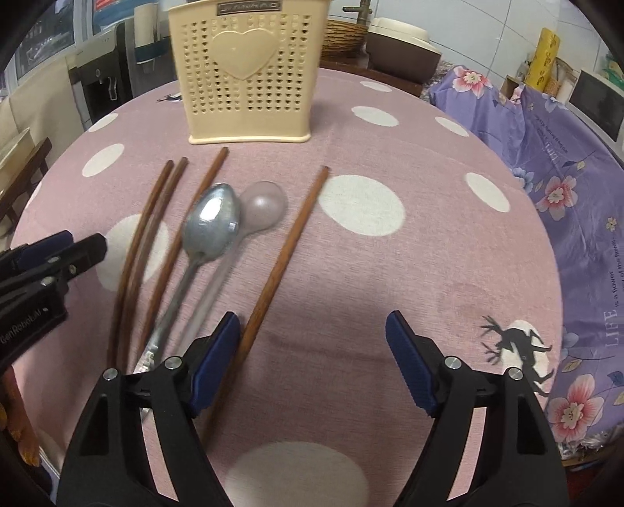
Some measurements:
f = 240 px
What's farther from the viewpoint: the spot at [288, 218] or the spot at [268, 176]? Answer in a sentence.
Comparing the spot at [288, 218] with the spot at [268, 176], the object at greater depth is the spot at [268, 176].
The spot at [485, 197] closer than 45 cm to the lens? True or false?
True
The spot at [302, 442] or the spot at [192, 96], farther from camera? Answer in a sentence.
Of the spot at [302, 442] and the spot at [192, 96], the camera is farther from the spot at [192, 96].
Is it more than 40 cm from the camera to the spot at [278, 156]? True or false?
False
